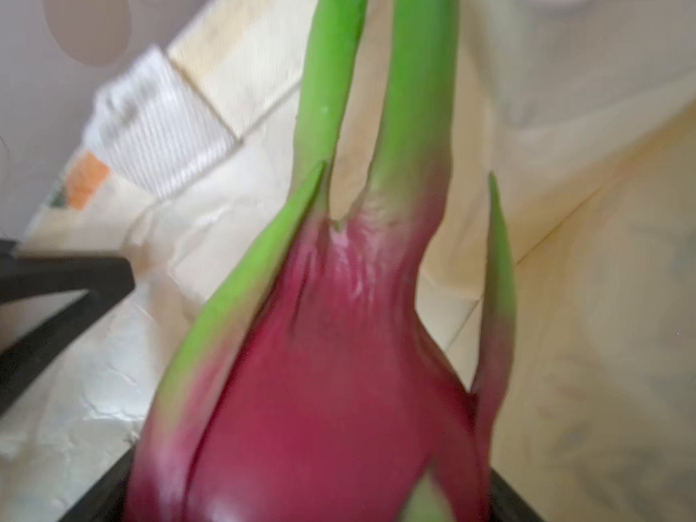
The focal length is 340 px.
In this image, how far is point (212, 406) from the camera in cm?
5.9

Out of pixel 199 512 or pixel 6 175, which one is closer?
pixel 199 512

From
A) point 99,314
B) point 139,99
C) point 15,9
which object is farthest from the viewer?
point 15,9

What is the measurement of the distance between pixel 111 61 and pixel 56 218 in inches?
17.77

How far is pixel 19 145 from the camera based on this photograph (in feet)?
1.166

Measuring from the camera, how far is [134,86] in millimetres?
87

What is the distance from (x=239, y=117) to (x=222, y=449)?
0.293 ft

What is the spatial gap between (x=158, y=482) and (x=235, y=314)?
0.031 metres

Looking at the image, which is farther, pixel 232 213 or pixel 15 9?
pixel 15 9

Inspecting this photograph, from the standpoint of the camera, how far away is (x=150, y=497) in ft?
0.181

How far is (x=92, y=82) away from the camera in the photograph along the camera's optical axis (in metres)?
0.400

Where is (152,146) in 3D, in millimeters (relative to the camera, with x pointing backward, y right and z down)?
(-98, -62, -34)

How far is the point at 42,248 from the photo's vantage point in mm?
102

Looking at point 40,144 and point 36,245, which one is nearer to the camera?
point 36,245

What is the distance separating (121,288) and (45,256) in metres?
0.028

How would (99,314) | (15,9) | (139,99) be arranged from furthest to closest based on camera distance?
1. (15,9)
2. (99,314)
3. (139,99)

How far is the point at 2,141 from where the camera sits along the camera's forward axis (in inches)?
13.34

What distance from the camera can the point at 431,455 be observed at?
0.064m

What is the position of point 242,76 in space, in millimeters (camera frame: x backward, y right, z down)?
(-97, -32, -52)

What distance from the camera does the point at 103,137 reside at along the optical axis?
0.090 meters

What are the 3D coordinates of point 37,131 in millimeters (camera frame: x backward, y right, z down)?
(-366, -389, -152)

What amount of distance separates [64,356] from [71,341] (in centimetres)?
1.9

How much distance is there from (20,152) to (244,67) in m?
0.464
